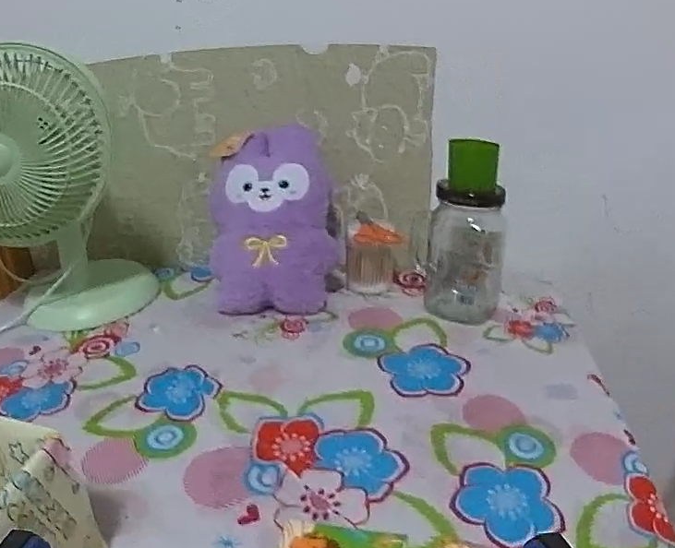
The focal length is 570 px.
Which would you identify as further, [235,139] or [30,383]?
[235,139]

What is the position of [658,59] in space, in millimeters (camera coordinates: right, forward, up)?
(407, 605, 288)

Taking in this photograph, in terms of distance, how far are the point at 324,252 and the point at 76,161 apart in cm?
27.5

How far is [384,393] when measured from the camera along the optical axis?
47.7 centimetres

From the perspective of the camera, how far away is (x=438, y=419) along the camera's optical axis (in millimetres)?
440

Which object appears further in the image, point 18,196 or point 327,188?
point 327,188

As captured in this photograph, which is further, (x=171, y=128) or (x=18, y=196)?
(x=171, y=128)

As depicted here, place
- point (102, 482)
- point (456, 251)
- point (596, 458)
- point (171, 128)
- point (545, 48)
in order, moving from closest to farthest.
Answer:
point (102, 482)
point (596, 458)
point (456, 251)
point (545, 48)
point (171, 128)

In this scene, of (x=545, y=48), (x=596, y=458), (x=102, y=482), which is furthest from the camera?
(x=545, y=48)

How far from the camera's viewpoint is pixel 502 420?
17.40 inches

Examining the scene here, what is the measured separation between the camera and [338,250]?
63.4 centimetres

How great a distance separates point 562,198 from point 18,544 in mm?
710

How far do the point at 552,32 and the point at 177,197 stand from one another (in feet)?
1.694

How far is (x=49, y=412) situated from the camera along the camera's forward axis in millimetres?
443

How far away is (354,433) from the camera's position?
1.394ft

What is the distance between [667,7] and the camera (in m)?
0.576

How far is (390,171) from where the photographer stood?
2.278ft

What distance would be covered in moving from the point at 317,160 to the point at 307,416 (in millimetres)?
315

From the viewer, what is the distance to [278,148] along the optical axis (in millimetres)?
649

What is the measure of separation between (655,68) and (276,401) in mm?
610

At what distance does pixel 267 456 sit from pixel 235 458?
23 mm

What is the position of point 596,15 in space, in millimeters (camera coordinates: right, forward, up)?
(316, 596, 328)

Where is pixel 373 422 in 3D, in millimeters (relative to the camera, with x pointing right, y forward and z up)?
(29, 436, -116)
